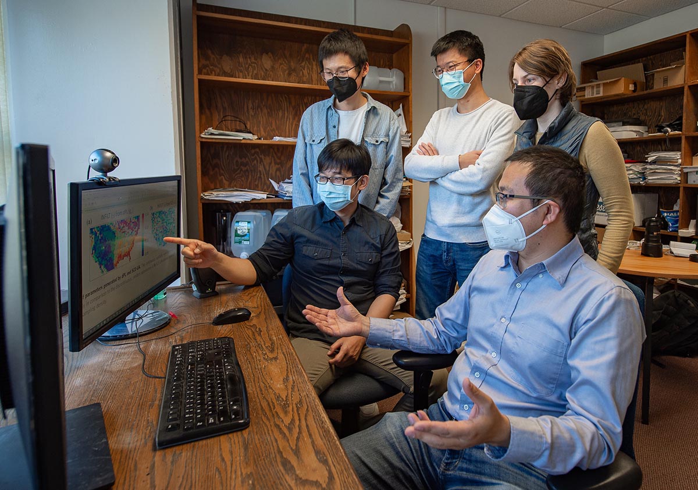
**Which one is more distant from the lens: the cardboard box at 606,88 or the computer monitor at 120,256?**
The cardboard box.

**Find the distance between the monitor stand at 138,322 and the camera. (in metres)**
1.50 m.

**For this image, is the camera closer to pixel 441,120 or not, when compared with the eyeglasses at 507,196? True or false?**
False.

